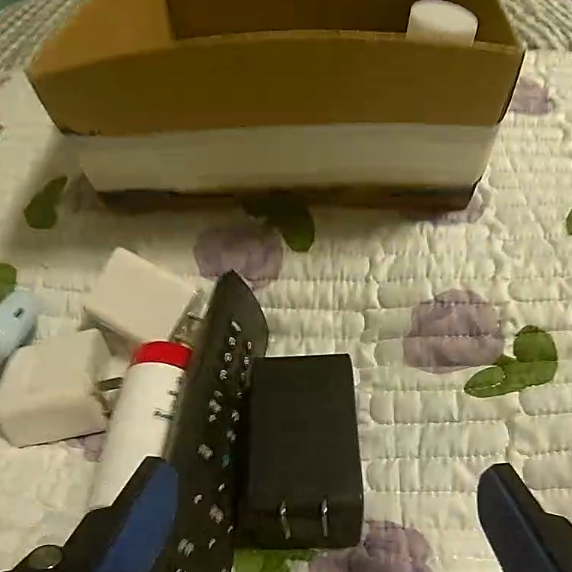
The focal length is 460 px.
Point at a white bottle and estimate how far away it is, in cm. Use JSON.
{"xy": [442, 20], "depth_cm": 17.1}
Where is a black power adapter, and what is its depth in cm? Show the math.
Position in the image: (303, 448)
Endpoints: (243, 454), (359, 451)
Apparent size = √((359 - 243)² + (454 - 451)²) = 116 px
True size ≈ 3.7 cm
Depth = focal length × true size / apparent size = 460 × 3.7 / 116 = 14.7 cm
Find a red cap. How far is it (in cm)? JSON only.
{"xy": [162, 353], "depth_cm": 18.1}
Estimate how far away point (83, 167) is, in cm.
21.0
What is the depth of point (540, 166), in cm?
24.8
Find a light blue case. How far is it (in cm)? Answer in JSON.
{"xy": [1, 335], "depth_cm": 18.3}
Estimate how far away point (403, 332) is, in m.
0.208
